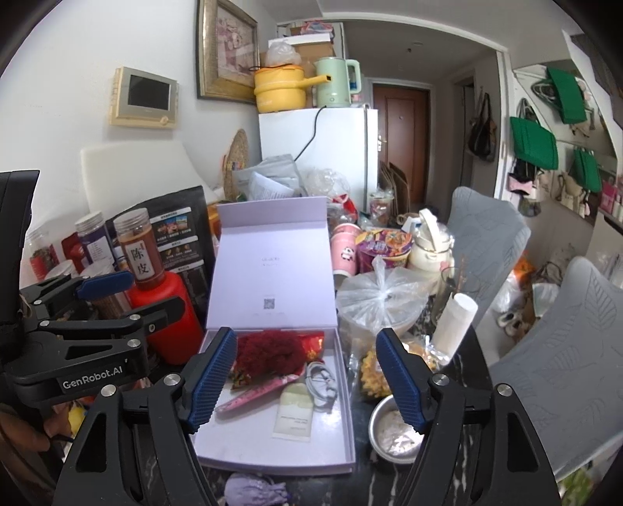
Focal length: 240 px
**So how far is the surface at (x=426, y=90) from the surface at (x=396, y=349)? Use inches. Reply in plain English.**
Roughly 157.9 inches in a straight line.

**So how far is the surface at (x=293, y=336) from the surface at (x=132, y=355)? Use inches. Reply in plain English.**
Roughly 10.5 inches in a straight line.

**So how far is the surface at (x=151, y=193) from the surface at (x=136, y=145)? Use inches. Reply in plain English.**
Roughly 5.3 inches in a straight line.

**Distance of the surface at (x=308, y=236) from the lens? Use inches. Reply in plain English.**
It's about 18.5 inches away.

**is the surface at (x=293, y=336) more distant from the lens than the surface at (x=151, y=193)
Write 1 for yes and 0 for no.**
0

